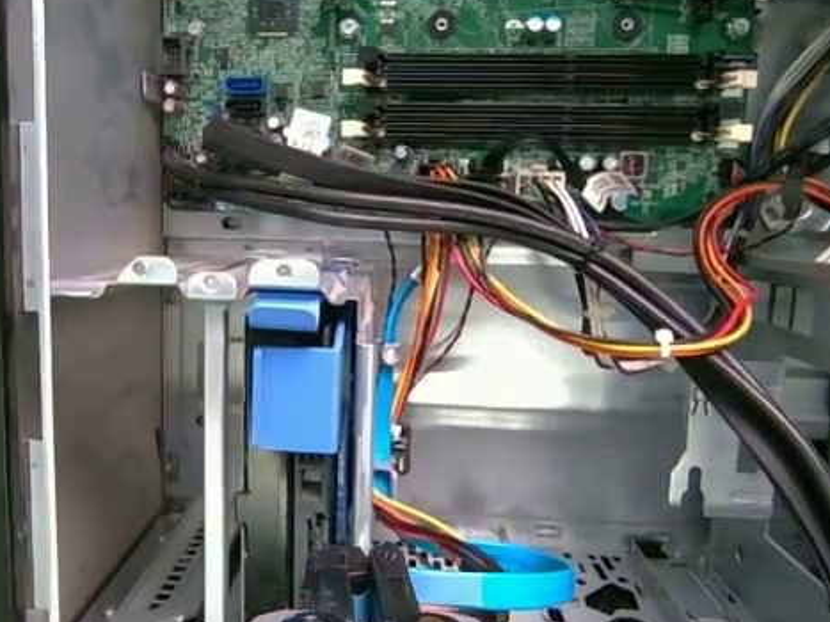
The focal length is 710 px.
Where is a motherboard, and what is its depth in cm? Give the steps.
Position in the image: (400, 16)
Endpoints: (165, 32), (755, 42)
Size in pixels = √((755 − 165)² + (42 − 32)²) = 590 px
Real size ≈ 24.4 cm
Depth = focal length × real size ÷ size in pixels = 710 × 24.4 ÷ 590 = 29.4 cm
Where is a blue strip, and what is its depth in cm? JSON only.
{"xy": [535, 582], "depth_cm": 17.3}
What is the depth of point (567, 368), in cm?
32.2
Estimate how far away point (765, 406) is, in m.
0.207
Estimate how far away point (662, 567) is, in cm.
30.7
